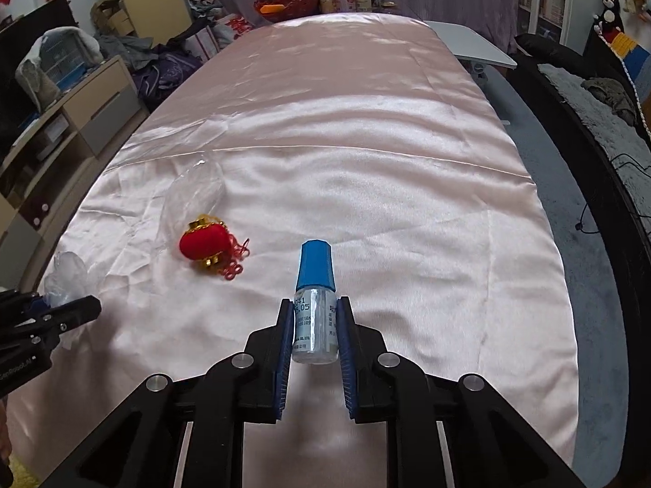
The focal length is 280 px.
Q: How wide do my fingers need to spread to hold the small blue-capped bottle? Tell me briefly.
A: Maybe 1.8cm.
